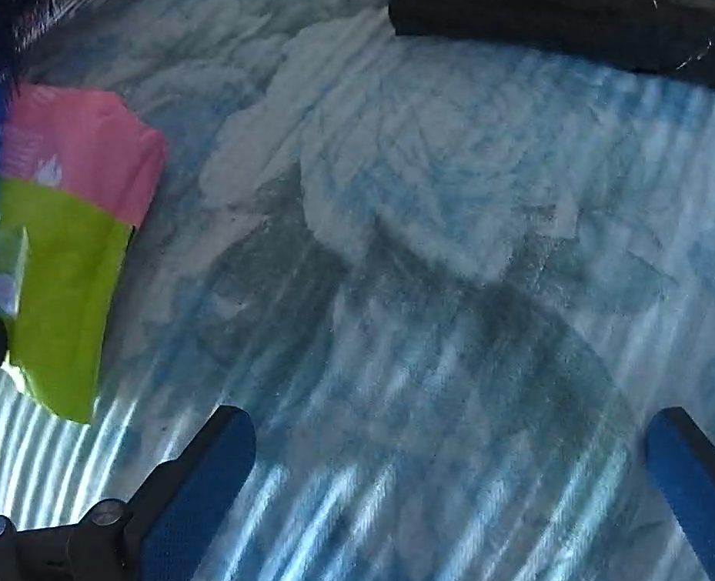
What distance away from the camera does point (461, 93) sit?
137 mm

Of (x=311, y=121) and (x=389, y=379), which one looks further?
(x=311, y=121)

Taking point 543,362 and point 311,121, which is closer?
point 543,362

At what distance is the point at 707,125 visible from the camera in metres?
0.118

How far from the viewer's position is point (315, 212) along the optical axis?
0.433 feet

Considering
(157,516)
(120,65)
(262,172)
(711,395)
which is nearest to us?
(157,516)

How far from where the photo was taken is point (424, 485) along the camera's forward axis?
0.105 m

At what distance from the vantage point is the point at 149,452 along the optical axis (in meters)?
0.120

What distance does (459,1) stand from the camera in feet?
0.417

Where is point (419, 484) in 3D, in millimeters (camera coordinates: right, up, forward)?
(13, -46, 105)

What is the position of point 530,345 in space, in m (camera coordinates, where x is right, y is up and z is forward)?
(0.042, -0.014, 0.109)

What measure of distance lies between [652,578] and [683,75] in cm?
15.3

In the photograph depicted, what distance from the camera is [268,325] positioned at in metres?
0.125

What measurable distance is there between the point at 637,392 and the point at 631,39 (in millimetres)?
108

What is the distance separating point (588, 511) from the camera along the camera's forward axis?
0.307 feet

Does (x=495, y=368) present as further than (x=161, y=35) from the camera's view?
No

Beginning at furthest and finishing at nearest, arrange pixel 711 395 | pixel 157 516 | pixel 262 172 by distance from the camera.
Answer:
pixel 262 172
pixel 711 395
pixel 157 516

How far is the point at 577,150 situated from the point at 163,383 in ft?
0.449

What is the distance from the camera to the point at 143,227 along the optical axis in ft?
0.472

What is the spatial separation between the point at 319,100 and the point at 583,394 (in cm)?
11.7

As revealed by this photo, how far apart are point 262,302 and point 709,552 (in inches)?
4.77

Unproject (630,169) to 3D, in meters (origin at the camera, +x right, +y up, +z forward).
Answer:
(0.078, 0.035, 0.118)

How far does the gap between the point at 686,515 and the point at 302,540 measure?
8.9 cm
